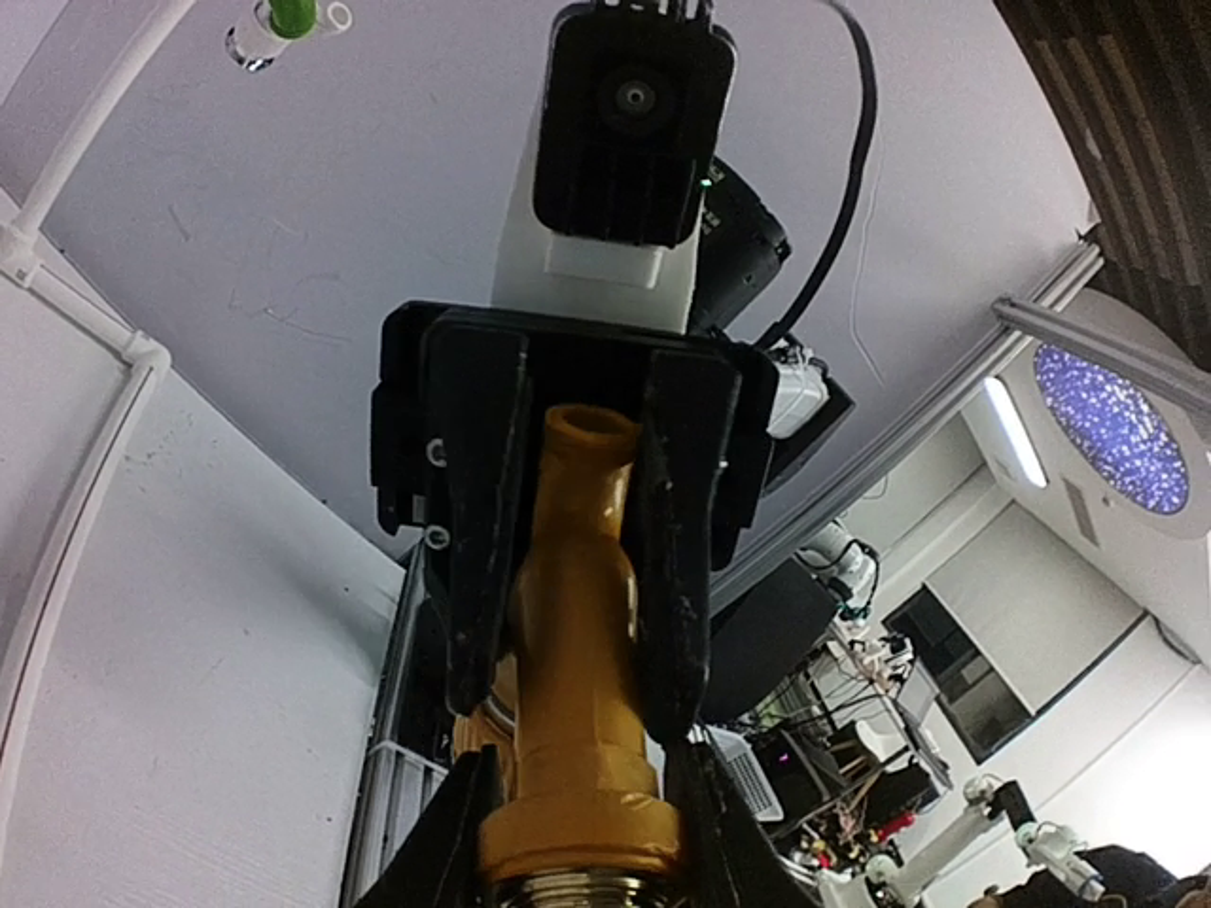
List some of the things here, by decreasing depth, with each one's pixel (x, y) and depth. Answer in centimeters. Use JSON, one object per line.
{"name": "ceiling light", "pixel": [1030, 464], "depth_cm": 375.8}
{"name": "black monitor", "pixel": [765, 634], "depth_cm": 148.6}

